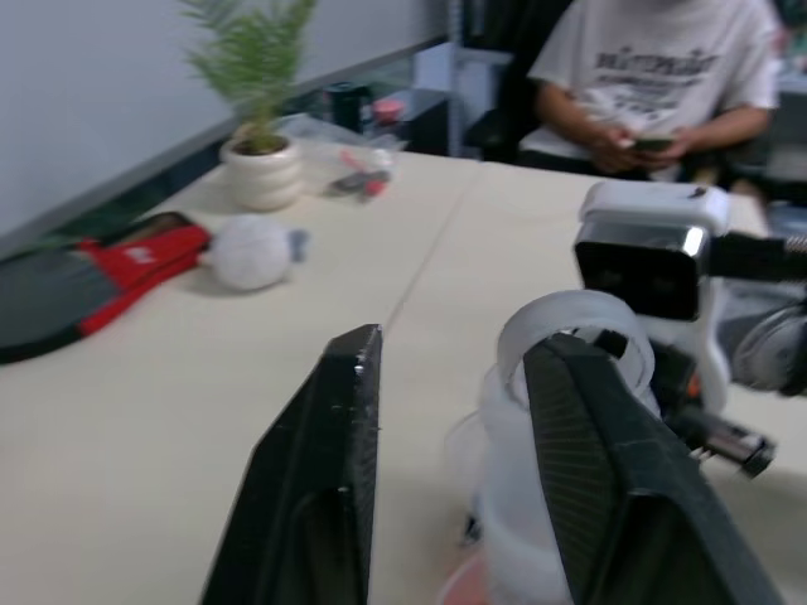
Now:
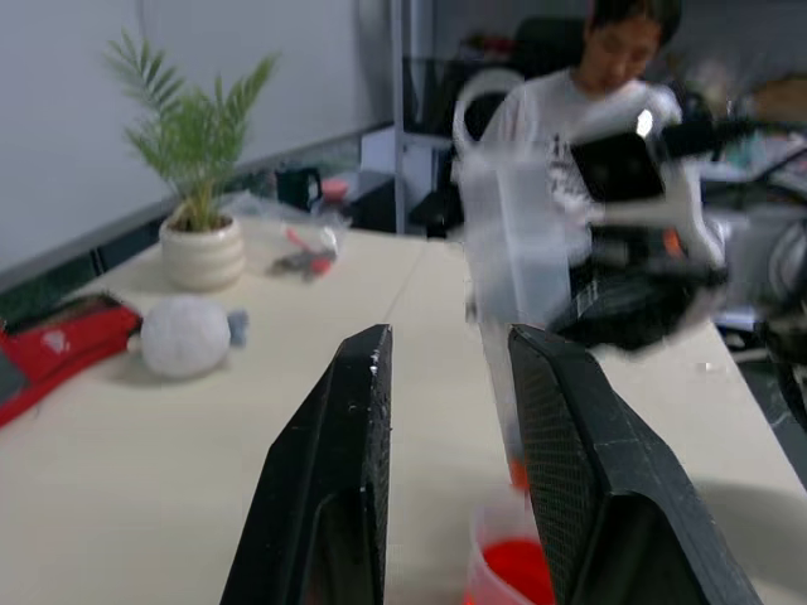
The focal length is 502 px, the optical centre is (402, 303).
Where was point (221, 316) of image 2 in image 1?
[282, 235]
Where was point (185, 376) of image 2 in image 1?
[252, 288]
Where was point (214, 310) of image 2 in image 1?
[276, 229]
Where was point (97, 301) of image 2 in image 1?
[171, 220]
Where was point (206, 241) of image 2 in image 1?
[265, 163]
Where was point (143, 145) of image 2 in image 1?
[204, 66]
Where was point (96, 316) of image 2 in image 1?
[171, 234]
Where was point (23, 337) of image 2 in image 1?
[111, 250]
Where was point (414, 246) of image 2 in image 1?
[467, 168]
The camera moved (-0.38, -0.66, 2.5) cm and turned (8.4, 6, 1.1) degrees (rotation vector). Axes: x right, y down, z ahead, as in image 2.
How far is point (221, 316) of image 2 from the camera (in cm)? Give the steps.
Match in image 1: (282, 235)
Lens distortion: small
Without the rotation = (282, 235) rotated by (-8.4, -6, -1.1) degrees = (225, 311)
Disparity in y = 311 - 316 = -5 px, too small to triangulate
Estimated depth ≈ 47.9 cm
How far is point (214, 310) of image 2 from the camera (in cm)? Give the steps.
Match in image 1: (276, 229)
Lens distortion: small
Without the rotation = (276, 229) rotated by (-8.4, -6, -1.1) degrees = (219, 305)
Disparity in x = 219 - 214 = 5 px, too small to triangulate
Estimated depth ≈ 47.9 cm
